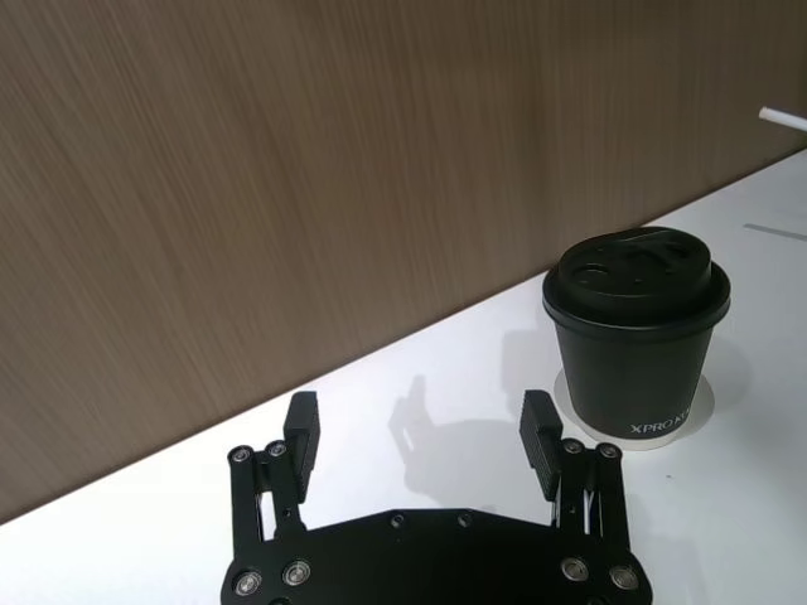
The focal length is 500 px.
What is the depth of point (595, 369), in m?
0.256
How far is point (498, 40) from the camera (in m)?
0.376
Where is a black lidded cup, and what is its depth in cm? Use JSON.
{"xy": [638, 334], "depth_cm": 22.9}
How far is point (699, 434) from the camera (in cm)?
28.4
